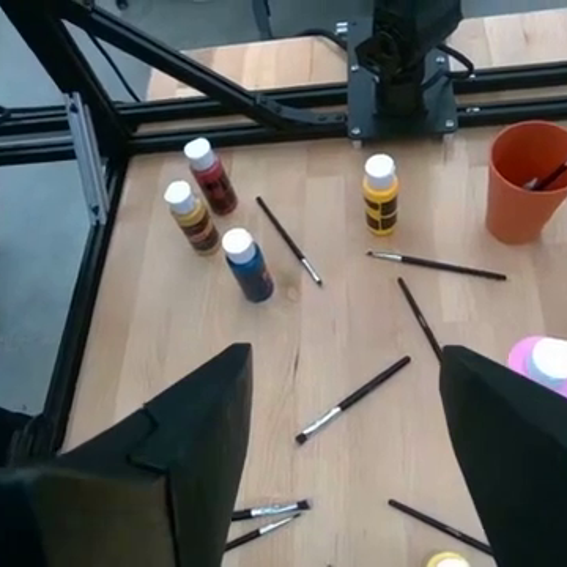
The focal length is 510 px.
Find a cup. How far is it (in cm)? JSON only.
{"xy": [536, 144], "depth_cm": 47.3}
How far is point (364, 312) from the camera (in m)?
0.52
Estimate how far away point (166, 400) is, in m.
0.08
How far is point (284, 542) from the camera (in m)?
0.43
